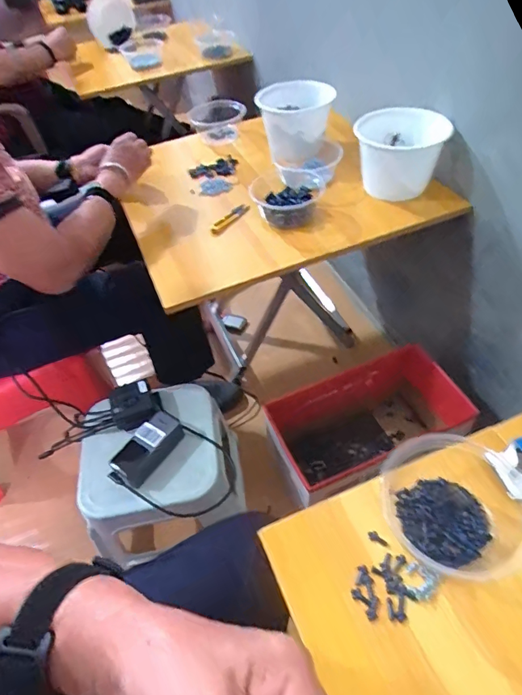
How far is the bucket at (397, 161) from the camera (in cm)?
86.7
